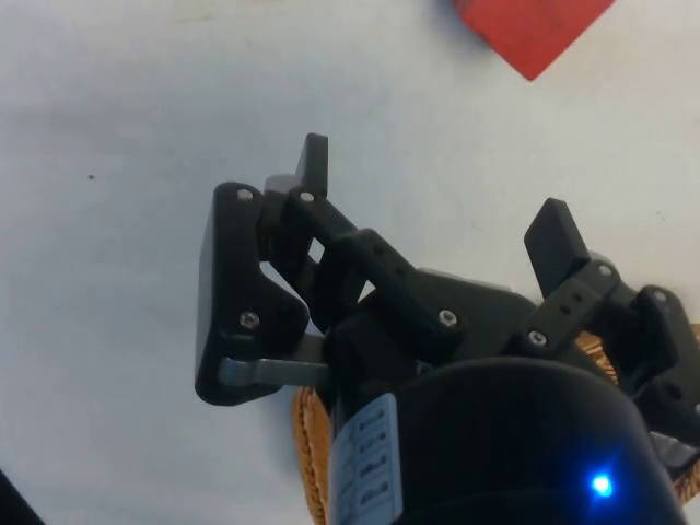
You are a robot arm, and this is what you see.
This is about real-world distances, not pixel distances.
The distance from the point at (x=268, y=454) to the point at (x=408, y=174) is 28.4 centimetres.
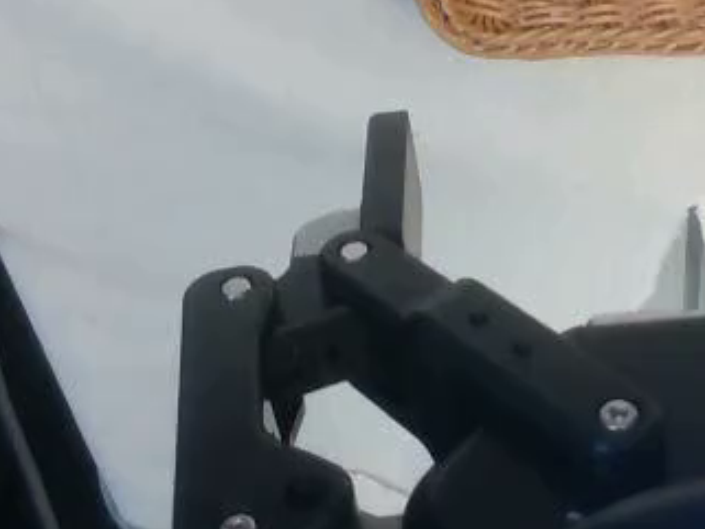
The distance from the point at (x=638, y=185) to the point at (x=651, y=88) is 6.1 centimetres.
